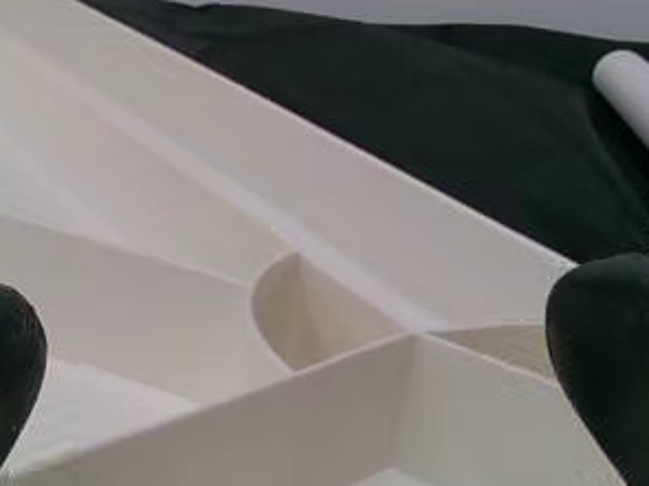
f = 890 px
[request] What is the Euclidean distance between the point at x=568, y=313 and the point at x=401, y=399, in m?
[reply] About 0.075 m
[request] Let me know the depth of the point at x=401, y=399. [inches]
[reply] About 6.7 in
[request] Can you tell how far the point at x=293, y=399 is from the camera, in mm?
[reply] About 154 mm
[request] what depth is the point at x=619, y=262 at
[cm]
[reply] About 9.6 cm
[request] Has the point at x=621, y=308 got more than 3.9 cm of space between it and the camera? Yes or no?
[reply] Yes
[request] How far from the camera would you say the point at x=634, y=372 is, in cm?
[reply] About 8.9 cm
